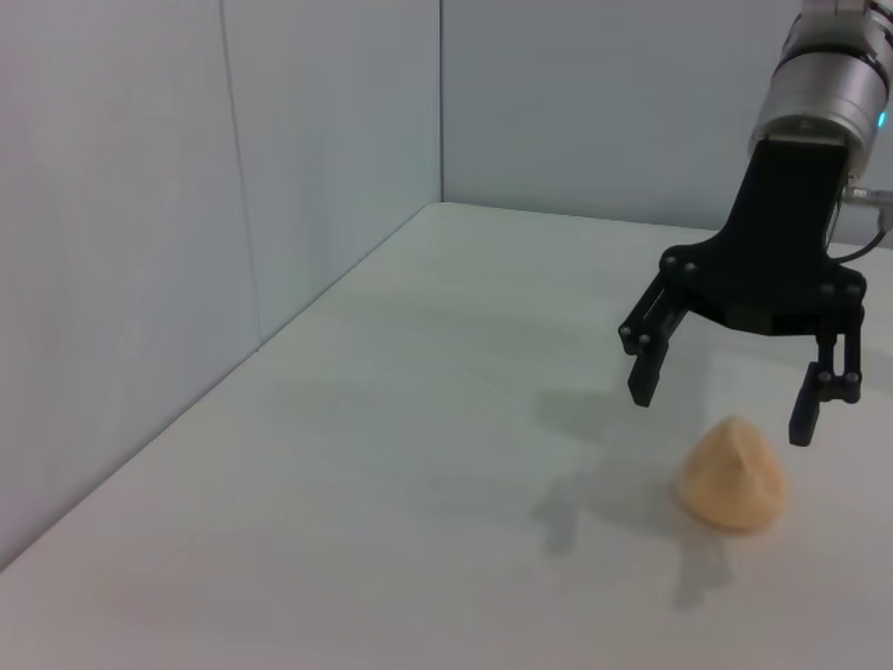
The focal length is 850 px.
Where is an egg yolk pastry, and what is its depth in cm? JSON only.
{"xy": [733, 473], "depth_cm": 44.3}
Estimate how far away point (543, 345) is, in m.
0.64
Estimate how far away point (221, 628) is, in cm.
39.8
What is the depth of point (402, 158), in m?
0.81
